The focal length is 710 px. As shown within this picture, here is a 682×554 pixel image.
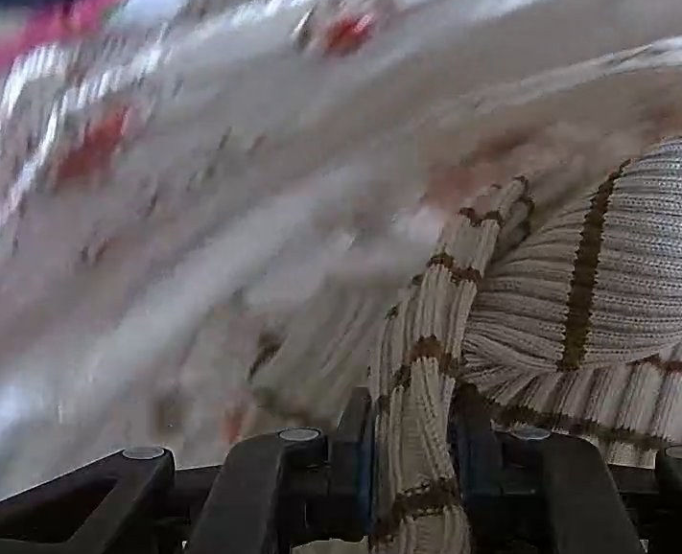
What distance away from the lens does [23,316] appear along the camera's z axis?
0.490m

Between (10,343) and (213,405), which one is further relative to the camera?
(10,343)

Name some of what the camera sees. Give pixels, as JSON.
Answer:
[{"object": "sweater", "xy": [654, 240]}]

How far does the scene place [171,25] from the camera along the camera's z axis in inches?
26.40

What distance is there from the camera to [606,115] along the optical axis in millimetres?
350

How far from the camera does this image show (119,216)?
53.4cm

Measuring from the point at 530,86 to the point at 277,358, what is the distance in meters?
0.217

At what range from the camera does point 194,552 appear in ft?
0.228

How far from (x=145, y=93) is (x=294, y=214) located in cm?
32.0

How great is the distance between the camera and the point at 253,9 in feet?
2.052

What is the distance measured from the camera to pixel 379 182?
0.390 metres

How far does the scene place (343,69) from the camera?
52.4 cm

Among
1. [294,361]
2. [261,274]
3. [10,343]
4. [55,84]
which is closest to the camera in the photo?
[294,361]

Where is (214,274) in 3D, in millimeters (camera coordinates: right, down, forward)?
(-72, -1, 402)

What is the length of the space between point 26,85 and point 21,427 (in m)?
0.539

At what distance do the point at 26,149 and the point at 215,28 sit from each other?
0.261m

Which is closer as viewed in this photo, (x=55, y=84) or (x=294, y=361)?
(x=294, y=361)

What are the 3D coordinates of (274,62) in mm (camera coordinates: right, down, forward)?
(-57, -177, 577)
